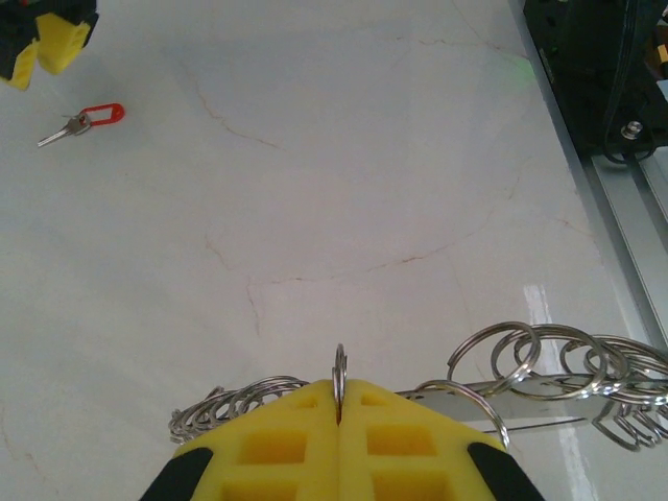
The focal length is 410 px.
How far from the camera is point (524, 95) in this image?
34.1cm

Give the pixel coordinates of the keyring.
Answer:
(522, 387)

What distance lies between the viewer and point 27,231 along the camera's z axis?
13.03 inches

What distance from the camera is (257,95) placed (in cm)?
38.4

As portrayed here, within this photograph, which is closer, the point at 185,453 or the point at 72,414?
the point at 185,453

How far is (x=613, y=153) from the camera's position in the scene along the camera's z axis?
29.6 centimetres

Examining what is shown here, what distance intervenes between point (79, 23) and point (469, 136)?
1.052ft

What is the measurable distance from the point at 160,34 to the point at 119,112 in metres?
0.130

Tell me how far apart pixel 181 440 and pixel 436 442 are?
208mm

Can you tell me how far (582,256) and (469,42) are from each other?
0.785 ft

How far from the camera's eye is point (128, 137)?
1.235 feet

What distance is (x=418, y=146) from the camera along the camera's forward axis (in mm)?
325

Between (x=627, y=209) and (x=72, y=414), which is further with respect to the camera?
(x=627, y=209)

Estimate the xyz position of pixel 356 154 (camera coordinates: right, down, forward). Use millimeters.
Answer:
(18, -76, 329)

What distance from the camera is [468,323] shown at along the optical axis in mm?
248

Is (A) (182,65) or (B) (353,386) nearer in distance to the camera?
(B) (353,386)

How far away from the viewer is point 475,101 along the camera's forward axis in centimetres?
34.4

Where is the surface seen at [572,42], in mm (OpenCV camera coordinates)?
(186, -162, 317)
